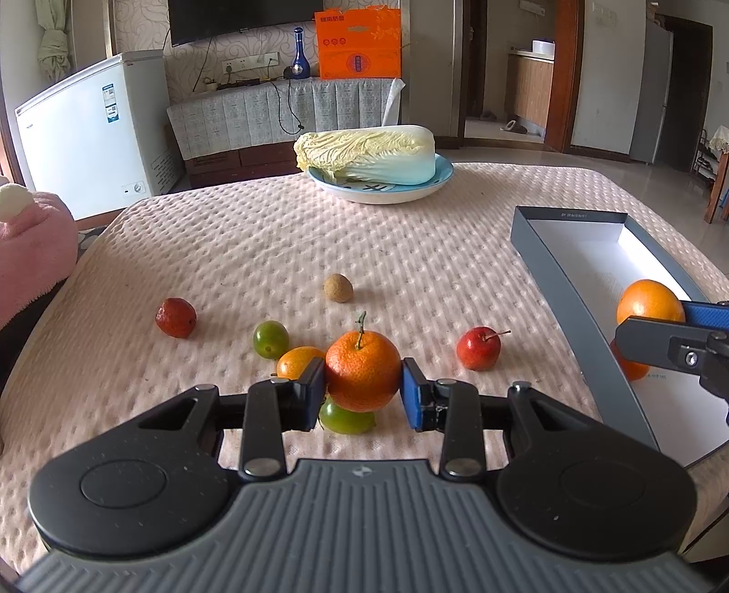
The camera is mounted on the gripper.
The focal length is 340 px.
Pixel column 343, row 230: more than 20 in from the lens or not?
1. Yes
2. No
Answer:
2.
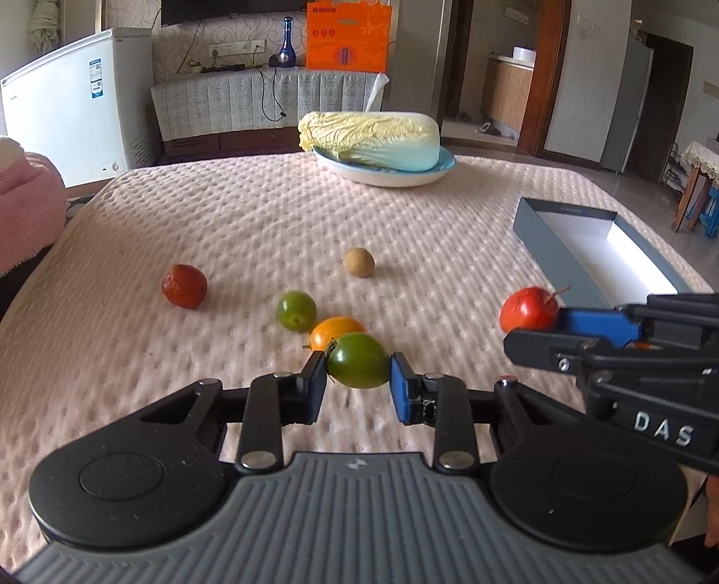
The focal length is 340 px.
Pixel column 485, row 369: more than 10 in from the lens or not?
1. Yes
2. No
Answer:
2.
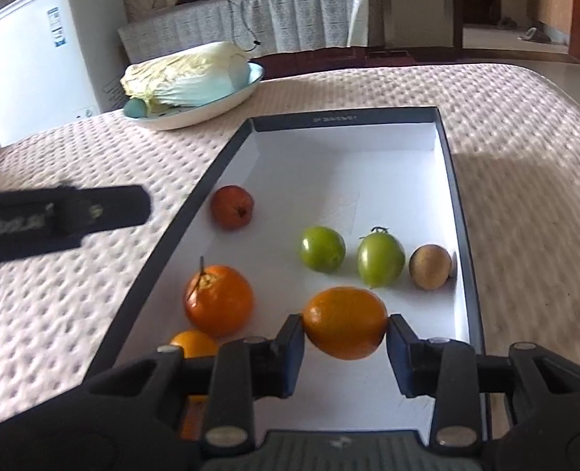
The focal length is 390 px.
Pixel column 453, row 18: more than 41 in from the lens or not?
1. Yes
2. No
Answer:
1.
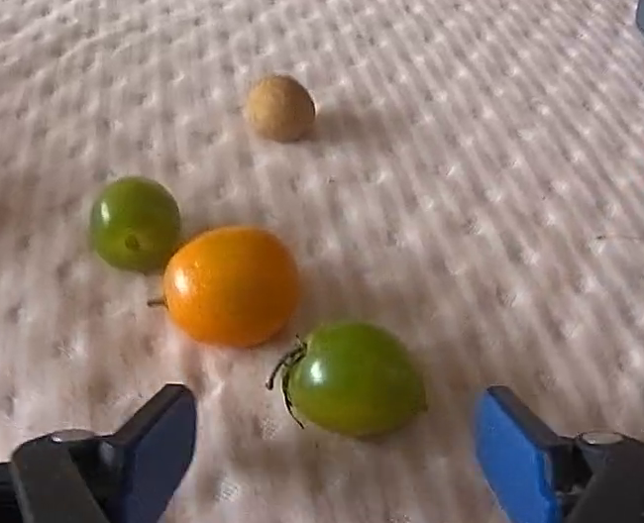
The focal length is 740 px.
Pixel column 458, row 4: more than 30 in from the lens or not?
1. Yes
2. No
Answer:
2.
